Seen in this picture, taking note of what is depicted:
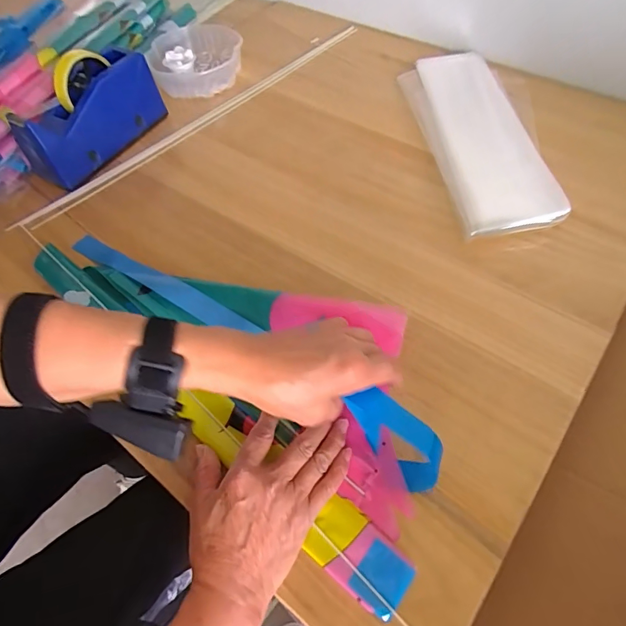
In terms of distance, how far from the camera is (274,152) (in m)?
0.60

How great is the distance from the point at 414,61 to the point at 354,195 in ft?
1.05

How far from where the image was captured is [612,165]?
54.9 cm

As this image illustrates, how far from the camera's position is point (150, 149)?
0.63 metres

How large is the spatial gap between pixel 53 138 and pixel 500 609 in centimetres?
70.9

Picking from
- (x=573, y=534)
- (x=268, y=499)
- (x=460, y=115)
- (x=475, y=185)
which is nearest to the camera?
(x=268, y=499)

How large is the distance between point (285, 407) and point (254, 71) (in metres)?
0.65

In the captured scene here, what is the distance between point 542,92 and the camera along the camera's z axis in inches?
25.46

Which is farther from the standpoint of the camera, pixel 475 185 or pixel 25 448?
pixel 475 185

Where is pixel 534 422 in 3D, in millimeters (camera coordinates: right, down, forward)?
(198, 99, 379)

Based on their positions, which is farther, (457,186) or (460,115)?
(460,115)

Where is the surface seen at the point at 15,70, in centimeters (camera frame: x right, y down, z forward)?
(-46.1, -37.6, 65.9)

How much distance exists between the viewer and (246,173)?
0.59 metres

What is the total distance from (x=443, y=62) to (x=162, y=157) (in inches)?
18.45

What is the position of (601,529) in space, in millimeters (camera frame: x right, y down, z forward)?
(257, 193, 377)

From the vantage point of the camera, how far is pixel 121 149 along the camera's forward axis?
0.63 metres

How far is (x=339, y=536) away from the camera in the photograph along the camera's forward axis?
0.34 m

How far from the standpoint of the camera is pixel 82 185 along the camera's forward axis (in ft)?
1.95

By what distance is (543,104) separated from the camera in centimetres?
62.4

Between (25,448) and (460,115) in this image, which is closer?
(25,448)

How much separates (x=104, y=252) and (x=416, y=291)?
375 mm

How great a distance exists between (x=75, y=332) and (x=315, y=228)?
320mm

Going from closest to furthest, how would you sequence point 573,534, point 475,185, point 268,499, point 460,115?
point 268,499, point 573,534, point 475,185, point 460,115
